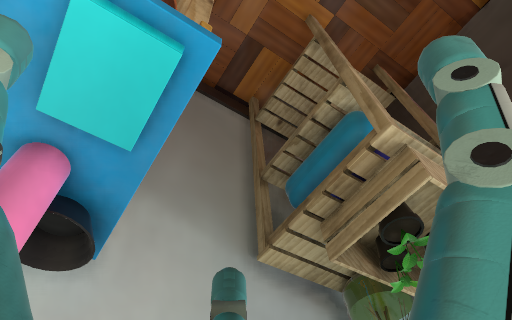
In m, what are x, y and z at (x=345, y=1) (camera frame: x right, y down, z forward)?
(0.300, -0.531, 1.134)

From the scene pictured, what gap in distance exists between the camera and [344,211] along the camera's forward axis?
2.027 feet

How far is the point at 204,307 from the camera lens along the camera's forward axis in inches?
23.88

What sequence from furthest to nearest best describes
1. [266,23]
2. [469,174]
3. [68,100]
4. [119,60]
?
[266,23] > [68,100] > [119,60] > [469,174]

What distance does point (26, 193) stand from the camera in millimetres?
335

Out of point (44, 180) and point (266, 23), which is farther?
point (266, 23)

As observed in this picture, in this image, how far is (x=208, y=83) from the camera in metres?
1.281

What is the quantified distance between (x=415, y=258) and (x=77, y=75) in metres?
0.540

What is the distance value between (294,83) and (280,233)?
1.848 ft

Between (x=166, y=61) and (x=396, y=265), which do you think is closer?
(x=166, y=61)

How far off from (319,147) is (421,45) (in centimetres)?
74.1

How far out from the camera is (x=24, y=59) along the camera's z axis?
0.101 meters

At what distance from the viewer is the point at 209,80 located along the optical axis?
1.274 meters

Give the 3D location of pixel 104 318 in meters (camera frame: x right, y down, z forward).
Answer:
(-0.223, 0.234, 0.499)

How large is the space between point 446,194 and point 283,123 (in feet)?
3.633

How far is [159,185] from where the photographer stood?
0.764m

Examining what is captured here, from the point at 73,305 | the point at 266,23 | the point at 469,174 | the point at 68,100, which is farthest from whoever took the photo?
the point at 266,23

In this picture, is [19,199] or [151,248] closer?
[19,199]

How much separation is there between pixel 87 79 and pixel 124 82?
0.035m

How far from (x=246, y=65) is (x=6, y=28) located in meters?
1.192

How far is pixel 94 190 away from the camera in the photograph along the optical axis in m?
0.440

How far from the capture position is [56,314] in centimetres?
46.8

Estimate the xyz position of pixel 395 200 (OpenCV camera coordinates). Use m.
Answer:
(0.216, 0.063, 0.525)
